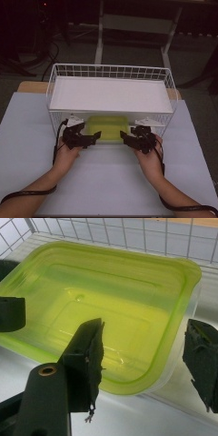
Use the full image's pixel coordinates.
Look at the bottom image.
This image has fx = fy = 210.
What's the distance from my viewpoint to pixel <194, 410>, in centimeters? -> 14.0 cm
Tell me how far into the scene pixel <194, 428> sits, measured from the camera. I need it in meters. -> 0.147 m
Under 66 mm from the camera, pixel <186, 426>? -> no
